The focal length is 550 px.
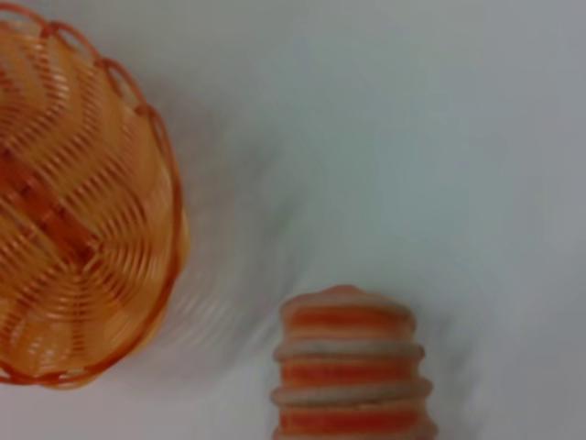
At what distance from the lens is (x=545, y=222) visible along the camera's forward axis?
24.2 centimetres

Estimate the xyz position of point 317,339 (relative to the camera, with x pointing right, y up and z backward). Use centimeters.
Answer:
(0.7, -4.4, -20.7)

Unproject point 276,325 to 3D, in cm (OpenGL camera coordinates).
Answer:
(-0.9, -4.5, -24.0)

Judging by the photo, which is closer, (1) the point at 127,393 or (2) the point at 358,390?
(2) the point at 358,390

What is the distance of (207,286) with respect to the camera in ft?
0.812

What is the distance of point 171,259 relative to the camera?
0.230 metres

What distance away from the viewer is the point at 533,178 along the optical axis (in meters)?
0.249

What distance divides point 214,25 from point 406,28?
9.8cm

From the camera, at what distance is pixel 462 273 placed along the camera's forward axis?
0.784ft

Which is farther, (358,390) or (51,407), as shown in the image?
(51,407)

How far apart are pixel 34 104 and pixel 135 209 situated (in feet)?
0.238

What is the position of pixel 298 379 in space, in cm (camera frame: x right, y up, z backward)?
(0.0, -5.8, -20.5)

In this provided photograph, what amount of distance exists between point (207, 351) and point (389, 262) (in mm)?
88

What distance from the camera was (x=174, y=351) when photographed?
24.0 cm

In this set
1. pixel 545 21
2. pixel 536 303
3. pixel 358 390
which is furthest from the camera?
pixel 545 21

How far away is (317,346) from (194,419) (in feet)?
0.218

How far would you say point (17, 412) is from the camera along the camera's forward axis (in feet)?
0.783

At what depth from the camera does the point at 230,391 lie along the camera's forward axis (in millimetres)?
233

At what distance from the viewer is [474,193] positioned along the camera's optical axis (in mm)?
249

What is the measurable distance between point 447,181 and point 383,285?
0.185 ft

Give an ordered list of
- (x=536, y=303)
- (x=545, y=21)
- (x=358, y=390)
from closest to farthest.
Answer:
(x=358, y=390) < (x=536, y=303) < (x=545, y=21)

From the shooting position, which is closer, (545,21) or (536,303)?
(536,303)

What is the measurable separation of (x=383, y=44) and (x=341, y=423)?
18.0 cm
